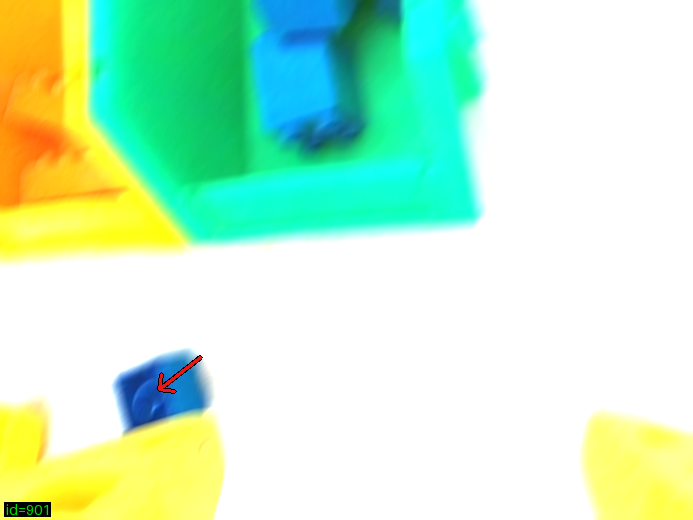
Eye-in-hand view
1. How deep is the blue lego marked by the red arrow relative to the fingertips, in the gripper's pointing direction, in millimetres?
Roughly 110 millimetres.
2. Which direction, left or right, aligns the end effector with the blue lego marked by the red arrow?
Left.
